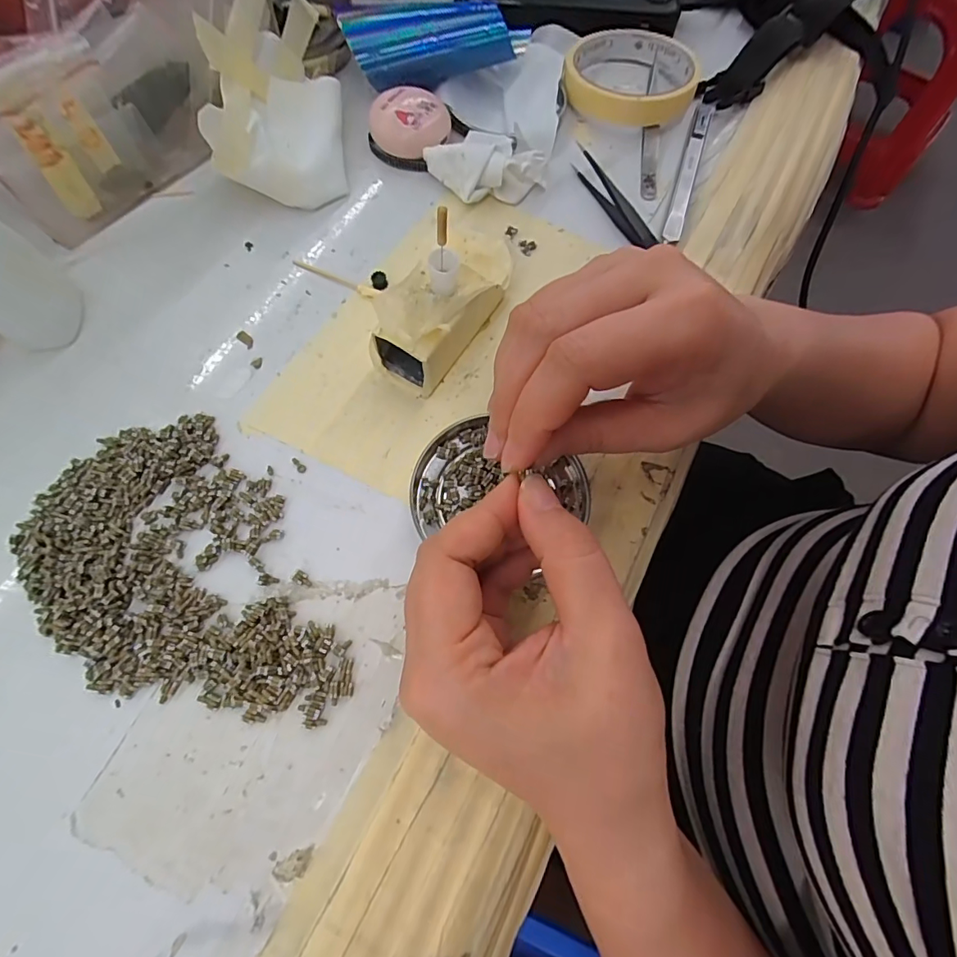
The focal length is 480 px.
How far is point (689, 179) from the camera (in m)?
0.30
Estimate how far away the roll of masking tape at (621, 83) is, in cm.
32.7
